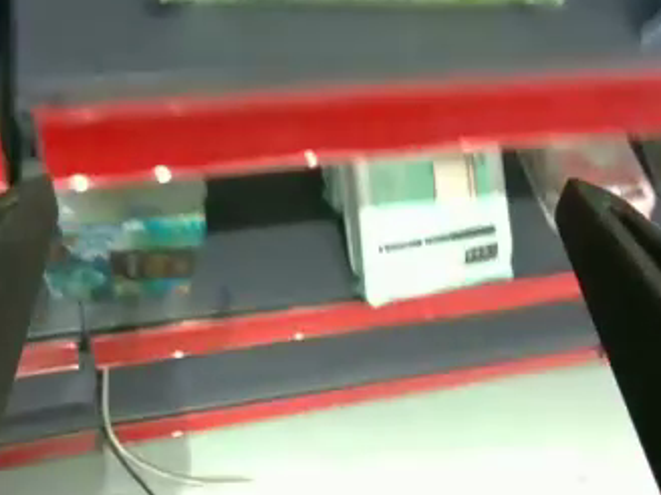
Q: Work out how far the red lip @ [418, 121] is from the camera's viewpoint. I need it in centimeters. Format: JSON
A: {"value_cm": 33.5}
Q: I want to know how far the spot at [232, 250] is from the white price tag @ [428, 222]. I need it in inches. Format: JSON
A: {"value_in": 8.7}
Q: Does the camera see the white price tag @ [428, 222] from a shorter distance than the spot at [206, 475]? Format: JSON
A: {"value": true}
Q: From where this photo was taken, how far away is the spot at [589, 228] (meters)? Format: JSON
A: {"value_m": 0.121}
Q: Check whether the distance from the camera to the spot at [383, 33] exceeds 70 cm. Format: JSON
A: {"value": false}
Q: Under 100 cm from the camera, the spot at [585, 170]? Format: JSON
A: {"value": true}
